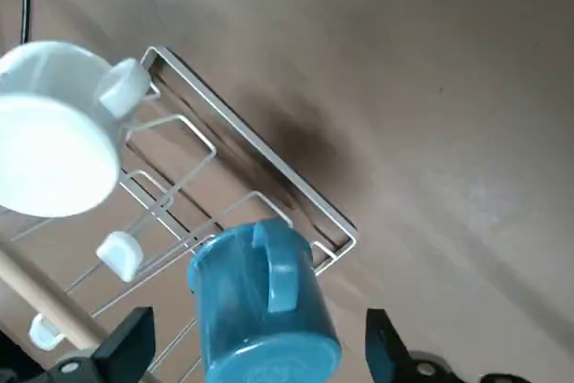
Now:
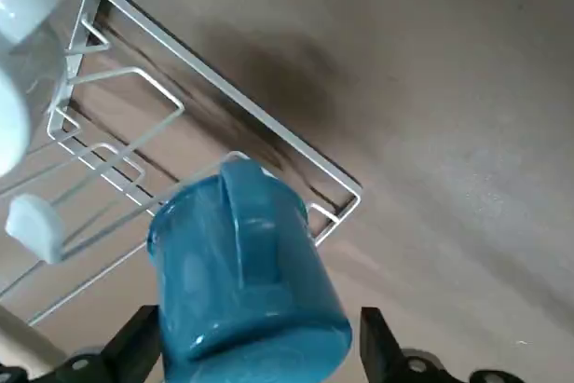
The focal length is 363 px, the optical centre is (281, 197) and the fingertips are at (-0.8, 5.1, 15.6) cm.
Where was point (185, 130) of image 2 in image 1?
[214, 169]
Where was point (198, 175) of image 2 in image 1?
[227, 212]
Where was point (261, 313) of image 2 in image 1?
[280, 332]
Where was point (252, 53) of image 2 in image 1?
[278, 113]
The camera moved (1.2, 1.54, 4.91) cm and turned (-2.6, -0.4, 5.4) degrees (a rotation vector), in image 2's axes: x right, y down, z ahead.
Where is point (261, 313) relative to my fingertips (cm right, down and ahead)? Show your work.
Same point in image 1: (280, 332)
Lens distortion: small
With the camera's turn undone = (280, 332) rotated by (2.6, 0.4, -5.4) degrees = (294, 313)
Disparity in x = 294 - 261 = 33 px
Pixels from centre = 294 - 281 = 13 px
Depth = (focal length × move right - pixels from centre × move ahead) / disparity = (363 × 1.2 - 13 × 4.91) / 33 = (435.6 - 63.83) / 33 = 371.77 / 33 = 11.3 cm
Right of the camera = (x - centre x) × depth / focal length = (261 - 281) × 11.3 / 363 = -0.6 cm
Down from the camera = (y - centre y) × depth / focal length = (313 - 197) × 11.3 / 363 = 3.6 cm
From the fingertips = (right, down, depth) - fingertips = (-0.6, 3.6, 11.3) - (-0.8, 5.1, 15.6) = (0.2, -1.5, -4.3) cm
Is that point where the fingertips would close? no
